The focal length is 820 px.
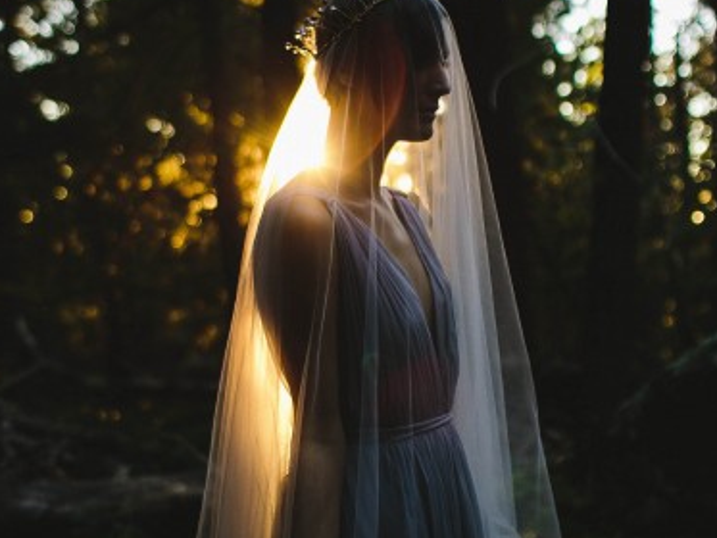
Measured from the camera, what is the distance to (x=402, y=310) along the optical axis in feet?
5.92

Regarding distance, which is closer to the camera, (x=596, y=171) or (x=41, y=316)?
(x=596, y=171)

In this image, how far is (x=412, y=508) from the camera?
1.76m

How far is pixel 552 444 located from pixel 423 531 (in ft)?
18.5

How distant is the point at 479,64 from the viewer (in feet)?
14.8

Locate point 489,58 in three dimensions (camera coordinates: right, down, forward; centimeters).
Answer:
(74, -119, 466)

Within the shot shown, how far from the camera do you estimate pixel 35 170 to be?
30.2 feet

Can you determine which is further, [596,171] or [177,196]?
[177,196]

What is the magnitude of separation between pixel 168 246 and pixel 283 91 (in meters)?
6.37

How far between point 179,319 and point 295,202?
43.8 ft

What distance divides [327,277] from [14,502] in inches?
157

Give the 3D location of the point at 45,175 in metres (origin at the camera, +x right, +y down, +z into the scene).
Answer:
(-3.59, -1.07, 9.58)

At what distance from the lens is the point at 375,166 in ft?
6.55

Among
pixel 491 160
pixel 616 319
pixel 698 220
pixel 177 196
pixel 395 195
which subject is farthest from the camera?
pixel 177 196

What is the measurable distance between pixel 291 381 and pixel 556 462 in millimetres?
5108

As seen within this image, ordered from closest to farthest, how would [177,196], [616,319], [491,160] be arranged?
[491,160], [616,319], [177,196]

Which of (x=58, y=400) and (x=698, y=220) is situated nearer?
(x=698, y=220)

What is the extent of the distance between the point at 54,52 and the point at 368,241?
834 cm

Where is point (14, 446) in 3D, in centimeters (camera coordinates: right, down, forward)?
(-287, 148, 690)

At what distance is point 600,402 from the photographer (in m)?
6.65

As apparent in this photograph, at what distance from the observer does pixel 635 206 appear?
21.8 ft

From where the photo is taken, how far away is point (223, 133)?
804 centimetres

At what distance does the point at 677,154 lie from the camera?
862cm
